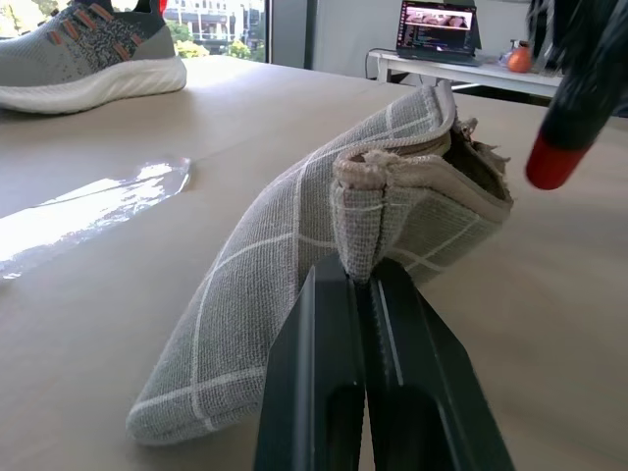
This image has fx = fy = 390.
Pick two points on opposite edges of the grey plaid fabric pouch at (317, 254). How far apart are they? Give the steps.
True span ≈ 12.2 cm
Endpoints: (145, 385), (470, 140)
Span in pixels = √((470 − 145)² + (385 − 140)²) = 407 px
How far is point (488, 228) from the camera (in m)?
0.11
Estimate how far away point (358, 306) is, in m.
0.08
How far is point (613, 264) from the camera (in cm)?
19.6
